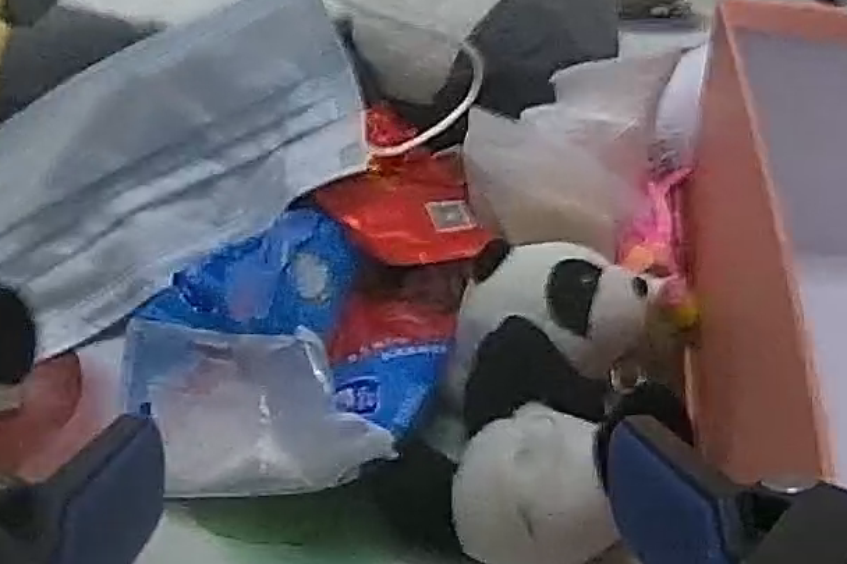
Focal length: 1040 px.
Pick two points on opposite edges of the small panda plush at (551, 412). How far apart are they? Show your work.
True size ≈ 10.1 cm
Opposite edges: (479, 562), (622, 267)
Size in the image = √((622 − 479)² + (562 − 267)²) = 328 px
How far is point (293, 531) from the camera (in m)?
0.321
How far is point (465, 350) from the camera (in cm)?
32.7
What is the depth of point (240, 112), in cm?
40.7
